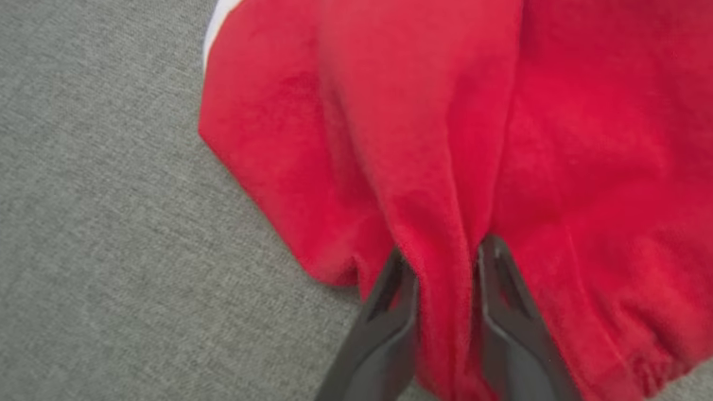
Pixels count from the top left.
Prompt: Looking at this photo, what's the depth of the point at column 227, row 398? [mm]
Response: about 118 mm

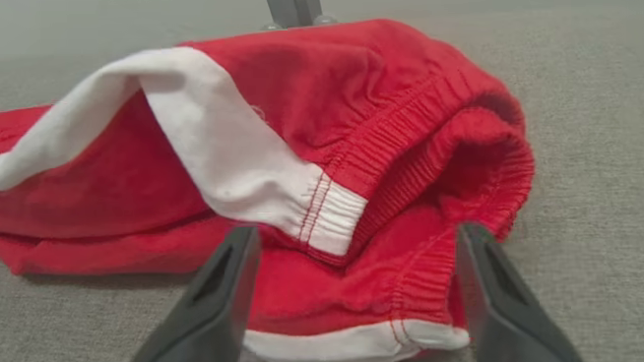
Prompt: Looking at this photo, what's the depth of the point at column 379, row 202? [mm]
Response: about 162 mm

